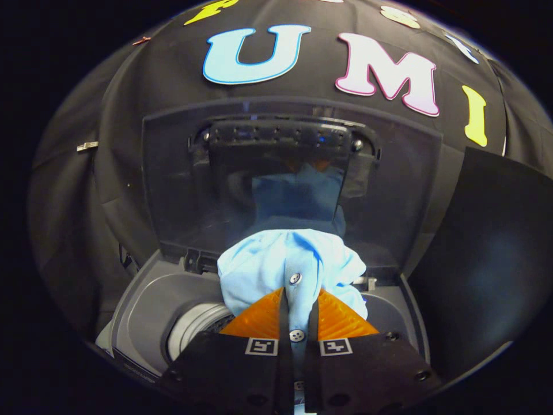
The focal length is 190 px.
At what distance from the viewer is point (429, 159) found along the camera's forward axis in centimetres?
15.5

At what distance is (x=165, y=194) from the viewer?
21.4 centimetres

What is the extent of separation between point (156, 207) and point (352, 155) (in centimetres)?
25.3

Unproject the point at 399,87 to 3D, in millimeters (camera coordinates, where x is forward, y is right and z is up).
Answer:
(345, 328, 406)

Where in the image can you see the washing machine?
(146,305)

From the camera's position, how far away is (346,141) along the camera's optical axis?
0.156 metres

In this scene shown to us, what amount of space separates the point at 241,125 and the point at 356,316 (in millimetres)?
193

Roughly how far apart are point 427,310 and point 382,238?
131mm

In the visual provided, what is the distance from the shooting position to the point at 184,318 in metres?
0.234

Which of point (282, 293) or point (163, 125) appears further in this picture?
point (163, 125)

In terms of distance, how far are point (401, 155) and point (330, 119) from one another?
0.088 m

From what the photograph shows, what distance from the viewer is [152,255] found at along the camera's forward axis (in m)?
0.245

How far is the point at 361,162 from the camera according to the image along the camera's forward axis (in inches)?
6.67

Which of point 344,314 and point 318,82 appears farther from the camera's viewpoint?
point 318,82

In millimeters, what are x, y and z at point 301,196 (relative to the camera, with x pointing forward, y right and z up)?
(195, 26, 13)

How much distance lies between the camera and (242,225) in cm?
22.0

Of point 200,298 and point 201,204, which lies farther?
point 200,298

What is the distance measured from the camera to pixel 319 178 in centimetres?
18.2
